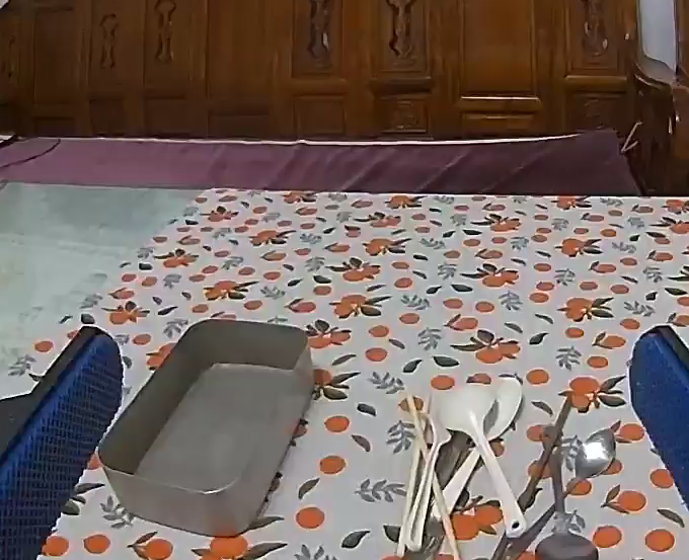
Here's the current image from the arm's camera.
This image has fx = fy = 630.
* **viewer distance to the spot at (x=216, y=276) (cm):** 78.5
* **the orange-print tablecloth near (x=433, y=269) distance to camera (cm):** 74.8
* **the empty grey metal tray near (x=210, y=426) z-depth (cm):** 54.1
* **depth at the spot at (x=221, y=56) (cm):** 164.8
